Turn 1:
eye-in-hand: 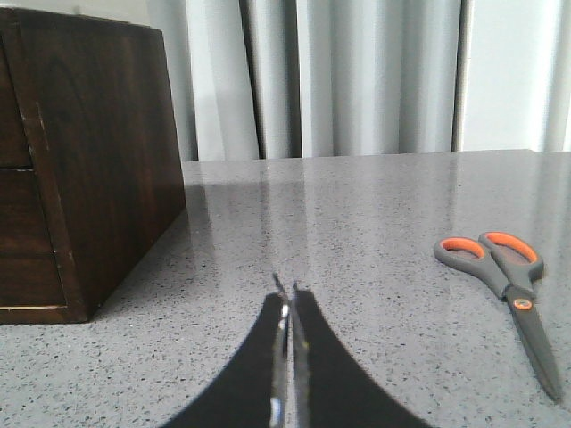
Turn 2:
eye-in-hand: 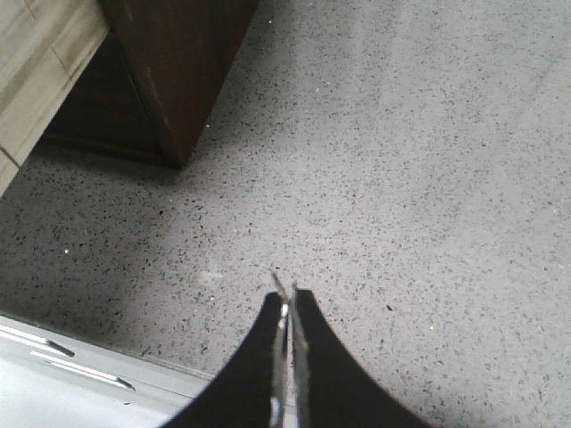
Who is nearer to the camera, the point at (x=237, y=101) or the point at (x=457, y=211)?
the point at (x=457, y=211)
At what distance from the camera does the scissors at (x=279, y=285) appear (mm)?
approximately 265 millimetres
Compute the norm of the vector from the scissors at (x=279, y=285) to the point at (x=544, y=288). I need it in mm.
approximately 163 millimetres
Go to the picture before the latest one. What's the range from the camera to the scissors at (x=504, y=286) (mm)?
approximately 312 millimetres
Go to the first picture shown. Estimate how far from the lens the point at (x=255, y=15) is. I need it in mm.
approximately 683 millimetres
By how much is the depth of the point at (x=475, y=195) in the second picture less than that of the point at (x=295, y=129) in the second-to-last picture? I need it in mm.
462 millimetres
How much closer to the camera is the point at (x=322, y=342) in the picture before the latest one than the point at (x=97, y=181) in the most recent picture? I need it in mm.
226 millimetres
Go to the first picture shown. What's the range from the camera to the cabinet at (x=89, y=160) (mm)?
approximately 317 millimetres
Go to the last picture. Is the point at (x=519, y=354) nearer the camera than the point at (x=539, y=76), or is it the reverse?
the point at (x=519, y=354)
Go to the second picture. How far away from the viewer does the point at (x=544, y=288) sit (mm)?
approximately 270 millimetres
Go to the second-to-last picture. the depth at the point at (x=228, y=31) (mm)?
approximately 687 millimetres
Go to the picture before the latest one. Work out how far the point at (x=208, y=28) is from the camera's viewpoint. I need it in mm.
approximately 681 millimetres
